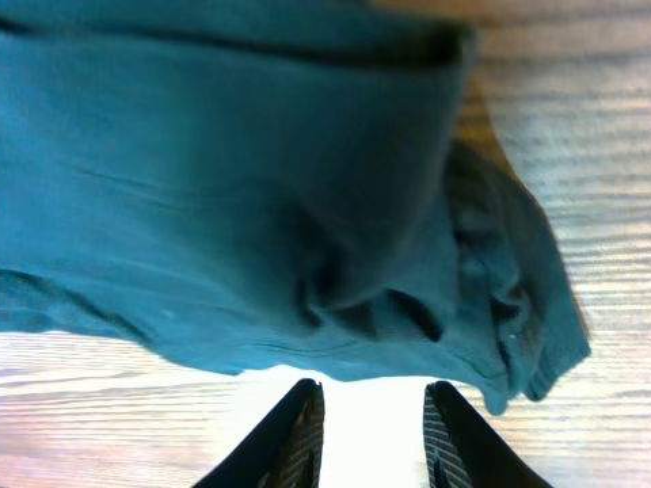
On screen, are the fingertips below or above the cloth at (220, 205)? below
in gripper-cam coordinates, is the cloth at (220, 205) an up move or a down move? up
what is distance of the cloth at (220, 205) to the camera about 13.3 centimeters
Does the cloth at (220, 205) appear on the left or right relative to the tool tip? left
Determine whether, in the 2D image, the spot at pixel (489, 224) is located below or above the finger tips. above
